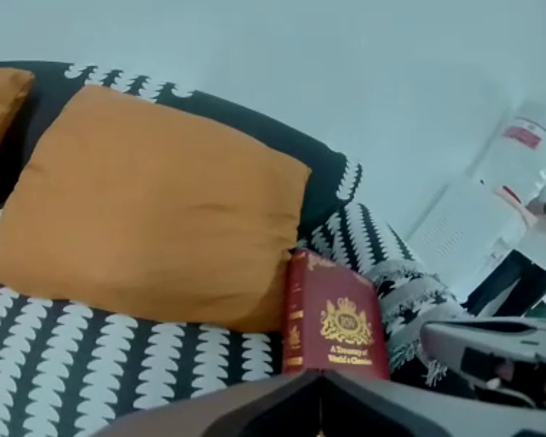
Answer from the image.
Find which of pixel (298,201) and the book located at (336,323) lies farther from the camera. pixel (298,201)
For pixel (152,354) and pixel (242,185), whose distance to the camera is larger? pixel (242,185)
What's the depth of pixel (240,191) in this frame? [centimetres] approx. 35.1cm
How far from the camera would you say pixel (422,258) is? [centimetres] approx. 70.1cm
